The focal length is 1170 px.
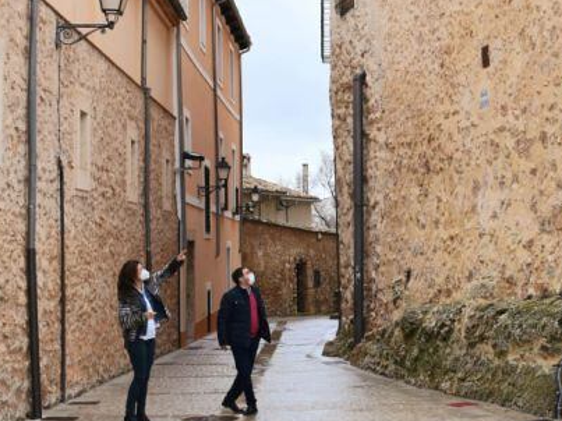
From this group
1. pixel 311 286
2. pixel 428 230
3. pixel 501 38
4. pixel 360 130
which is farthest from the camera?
pixel 311 286

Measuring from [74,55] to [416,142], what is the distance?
410 centimetres

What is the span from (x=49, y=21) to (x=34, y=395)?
355 cm

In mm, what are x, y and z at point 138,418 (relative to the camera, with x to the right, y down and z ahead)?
(-1095, 1632, 9576)

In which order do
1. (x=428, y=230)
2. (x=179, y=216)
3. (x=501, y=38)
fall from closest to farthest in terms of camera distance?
1. (x=501, y=38)
2. (x=428, y=230)
3. (x=179, y=216)

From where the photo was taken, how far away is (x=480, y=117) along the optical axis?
12.1m

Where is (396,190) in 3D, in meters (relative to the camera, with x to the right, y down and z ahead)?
(1.46, -0.25, 14.77)

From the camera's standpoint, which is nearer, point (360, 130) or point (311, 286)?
point (360, 130)

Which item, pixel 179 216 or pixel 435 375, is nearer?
pixel 435 375

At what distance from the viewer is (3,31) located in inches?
392

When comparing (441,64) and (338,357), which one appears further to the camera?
(338,357)

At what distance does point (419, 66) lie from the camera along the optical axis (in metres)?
13.8

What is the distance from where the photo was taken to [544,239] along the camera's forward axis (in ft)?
34.9

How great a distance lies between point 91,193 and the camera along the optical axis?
525 inches

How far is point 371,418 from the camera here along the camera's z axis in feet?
32.1

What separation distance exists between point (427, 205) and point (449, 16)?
7.40 feet

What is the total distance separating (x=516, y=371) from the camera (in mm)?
10138

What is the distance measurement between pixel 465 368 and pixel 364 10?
638 centimetres

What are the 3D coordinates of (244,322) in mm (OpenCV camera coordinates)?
(-293, 946, 10141)

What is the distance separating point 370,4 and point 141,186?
4061mm

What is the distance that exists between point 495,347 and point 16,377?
416 centimetres

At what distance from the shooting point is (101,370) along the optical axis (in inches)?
539

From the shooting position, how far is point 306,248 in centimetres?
3722
